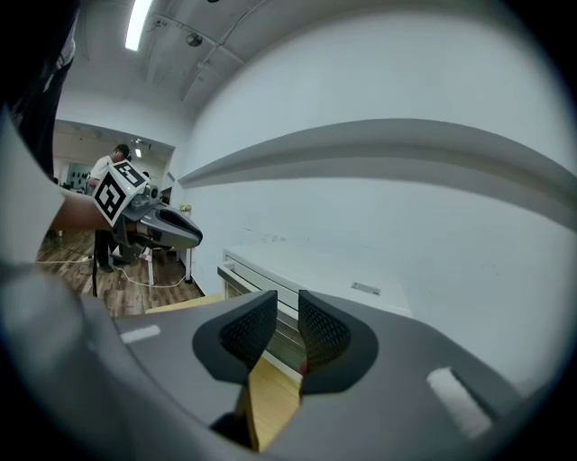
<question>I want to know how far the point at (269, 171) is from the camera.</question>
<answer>about 0.83 m</answer>
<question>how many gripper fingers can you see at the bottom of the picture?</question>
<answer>there are two gripper fingers.</answer>
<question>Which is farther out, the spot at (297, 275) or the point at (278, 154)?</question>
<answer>the point at (278, 154)</answer>
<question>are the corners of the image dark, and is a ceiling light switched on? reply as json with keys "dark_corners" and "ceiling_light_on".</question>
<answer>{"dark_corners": true, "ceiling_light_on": true}</answer>
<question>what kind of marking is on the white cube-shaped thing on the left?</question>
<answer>it has black and white square patterns on it, like a fiducial tag.</answer>
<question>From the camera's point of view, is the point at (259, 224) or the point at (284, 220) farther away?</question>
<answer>the point at (259, 224)</answer>
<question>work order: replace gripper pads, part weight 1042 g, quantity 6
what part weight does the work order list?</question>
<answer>1042 g</answer>
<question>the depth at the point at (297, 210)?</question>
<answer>about 0.69 m</answer>
